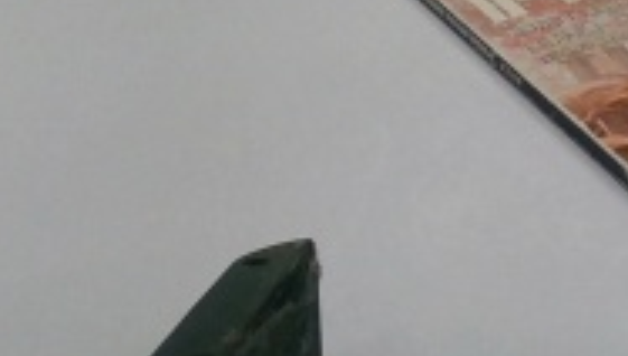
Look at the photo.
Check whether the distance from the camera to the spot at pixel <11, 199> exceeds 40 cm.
No.

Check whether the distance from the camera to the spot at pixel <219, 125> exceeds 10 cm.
Yes.

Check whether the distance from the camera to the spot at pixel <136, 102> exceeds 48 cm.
No.

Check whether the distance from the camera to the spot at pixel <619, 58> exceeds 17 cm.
Yes.

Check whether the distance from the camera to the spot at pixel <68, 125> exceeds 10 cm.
Yes.

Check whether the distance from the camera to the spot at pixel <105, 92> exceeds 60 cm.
No.

